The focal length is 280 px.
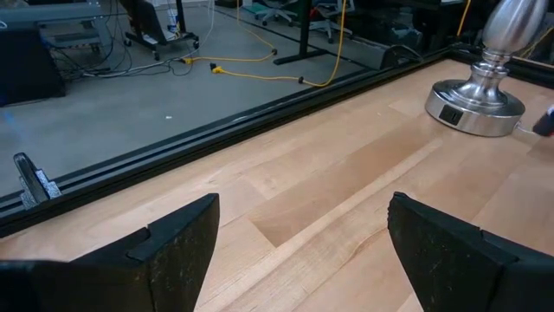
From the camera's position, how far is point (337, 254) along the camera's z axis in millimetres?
243

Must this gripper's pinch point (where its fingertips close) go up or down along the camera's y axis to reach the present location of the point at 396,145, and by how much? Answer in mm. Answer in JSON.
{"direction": "up", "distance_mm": 37}

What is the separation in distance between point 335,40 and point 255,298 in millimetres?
3630

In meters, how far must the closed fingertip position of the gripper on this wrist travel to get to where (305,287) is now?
0.14

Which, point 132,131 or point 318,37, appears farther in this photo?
point 318,37

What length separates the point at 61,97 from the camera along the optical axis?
202.0 cm

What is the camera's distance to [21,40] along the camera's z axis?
1758 millimetres

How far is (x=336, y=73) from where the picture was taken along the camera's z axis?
2.66 m

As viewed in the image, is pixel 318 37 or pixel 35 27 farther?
pixel 318 37

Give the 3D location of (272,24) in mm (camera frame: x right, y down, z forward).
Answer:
(-97, -1817, 3786)

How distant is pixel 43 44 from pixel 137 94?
0.62 m

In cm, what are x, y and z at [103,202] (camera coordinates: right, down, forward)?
(-17.3, 4.3, 27.3)

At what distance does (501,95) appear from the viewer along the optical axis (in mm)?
418

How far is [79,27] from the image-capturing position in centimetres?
227.0

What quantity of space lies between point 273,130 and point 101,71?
8.419 ft

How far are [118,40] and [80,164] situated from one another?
2.02m

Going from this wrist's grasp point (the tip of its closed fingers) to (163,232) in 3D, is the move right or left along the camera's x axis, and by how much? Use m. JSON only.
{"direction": "left", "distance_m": 0.040}

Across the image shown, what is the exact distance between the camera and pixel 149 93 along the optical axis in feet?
7.05

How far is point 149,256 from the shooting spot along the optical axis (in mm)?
60

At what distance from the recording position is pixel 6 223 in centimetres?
24.1

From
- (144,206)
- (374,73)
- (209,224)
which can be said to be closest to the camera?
(209,224)

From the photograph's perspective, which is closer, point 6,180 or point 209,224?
point 209,224

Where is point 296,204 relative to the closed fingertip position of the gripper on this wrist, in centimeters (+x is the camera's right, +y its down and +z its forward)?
(0.7, 2.8, 17.6)

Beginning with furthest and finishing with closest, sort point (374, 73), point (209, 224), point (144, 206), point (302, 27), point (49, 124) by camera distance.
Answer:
point (302, 27) → point (49, 124) → point (374, 73) → point (144, 206) → point (209, 224)

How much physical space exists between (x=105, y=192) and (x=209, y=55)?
9.227 ft

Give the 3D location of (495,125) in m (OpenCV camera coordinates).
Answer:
(0.302, -0.047, 0.388)

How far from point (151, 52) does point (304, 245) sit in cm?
305.5
